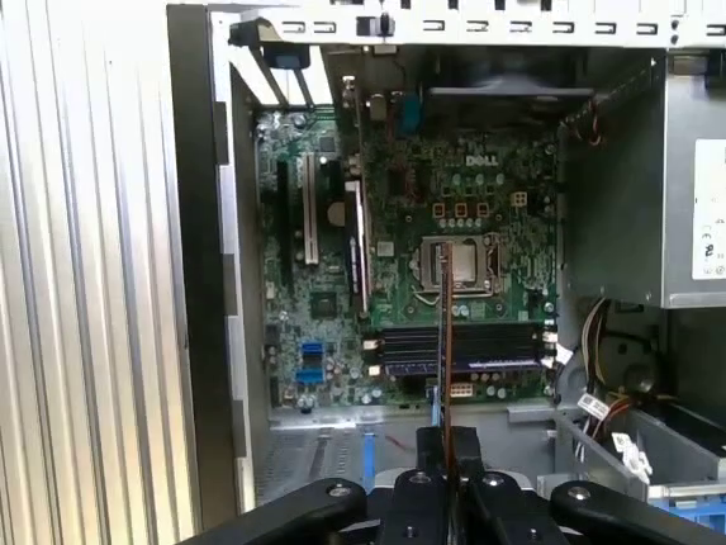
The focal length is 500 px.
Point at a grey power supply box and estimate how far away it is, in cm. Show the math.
Location: (710, 192)
Opposite edges: (678, 309), (686, 77)
Span in pixels = sqrt((686 - 678)^2 + (309 - 77)^2) = 232 px
True span: about 12.9 cm
Distance = focal length * true span / span in pixels = 500 * 12.9 / 232 = 27.8 cm
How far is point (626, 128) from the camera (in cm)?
31.7
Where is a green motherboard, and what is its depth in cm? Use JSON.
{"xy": [507, 192], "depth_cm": 41.6}
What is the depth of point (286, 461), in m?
0.357
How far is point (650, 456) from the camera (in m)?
0.371
